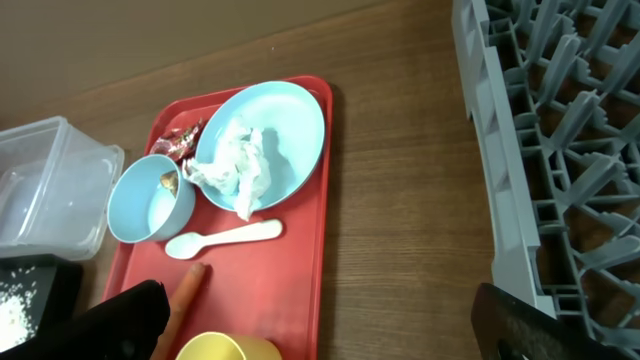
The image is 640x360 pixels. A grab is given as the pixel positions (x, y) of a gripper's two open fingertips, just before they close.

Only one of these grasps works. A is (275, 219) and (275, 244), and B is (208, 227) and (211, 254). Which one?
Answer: B

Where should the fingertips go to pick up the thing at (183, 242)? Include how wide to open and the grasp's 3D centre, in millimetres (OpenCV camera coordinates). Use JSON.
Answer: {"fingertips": [[224, 254], [225, 225]], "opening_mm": 36, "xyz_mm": [-112, 74, 396]}

